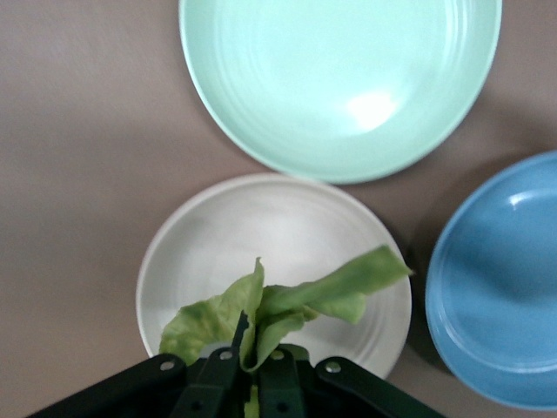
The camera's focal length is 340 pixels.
Looking at this photo, would you say the spot at pixel <367, 258> is nearer to the camera than the spot at pixel <406, 239>?
Answer:
yes
Point to the lettuce, then give the depth in cm.
Answer:
<287, 308>, 13.4cm
So how far away from us is the beige plate at <218, 226> in this picture?
Answer:
approximately 25.2cm
distance camera the spot at pixel <108, 138>
Answer:
approximately 24.5cm
